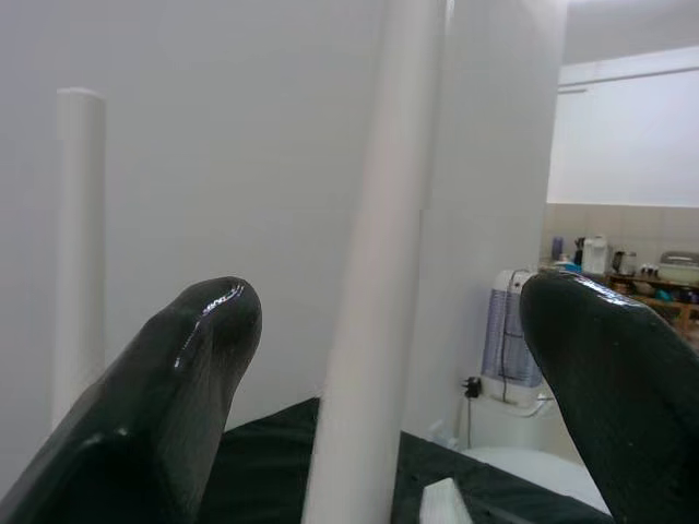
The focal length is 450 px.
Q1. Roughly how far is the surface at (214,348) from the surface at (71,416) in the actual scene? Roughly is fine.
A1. The Euclidean distance from the surface at (214,348) to the surface at (71,416) measures 2 cm.

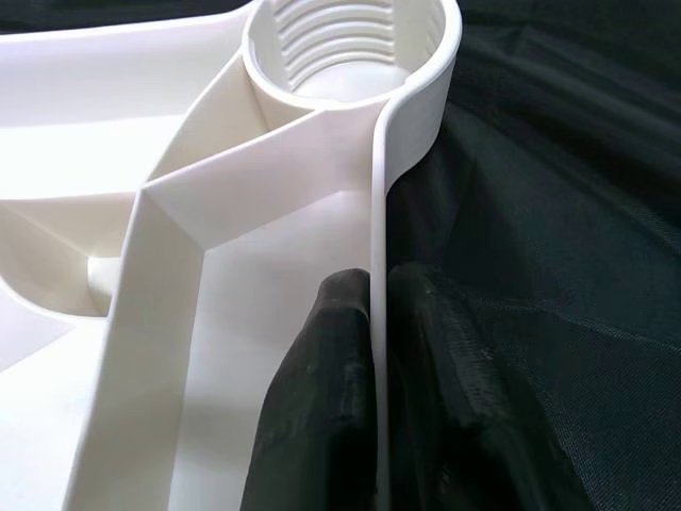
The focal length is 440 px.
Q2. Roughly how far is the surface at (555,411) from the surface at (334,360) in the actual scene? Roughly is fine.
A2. The Euclidean distance from the surface at (555,411) to the surface at (334,360) measures 6 cm.

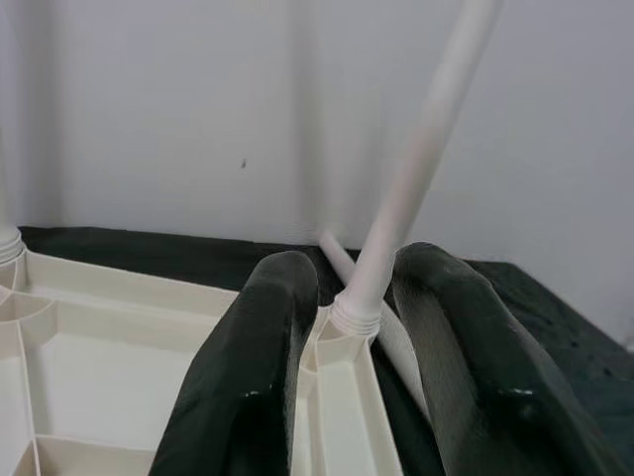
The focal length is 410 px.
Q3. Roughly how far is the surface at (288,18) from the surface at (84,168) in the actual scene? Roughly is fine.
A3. The Euclidean distance from the surface at (288,18) to the surface at (84,168) measures 26 cm.

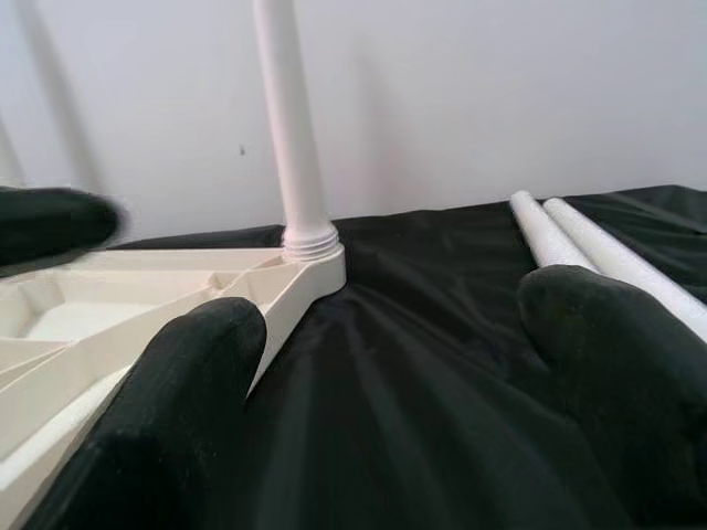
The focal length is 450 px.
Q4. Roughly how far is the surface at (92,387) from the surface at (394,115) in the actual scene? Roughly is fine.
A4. The Euclidean distance from the surface at (92,387) to the surface at (394,115) measures 41 cm.

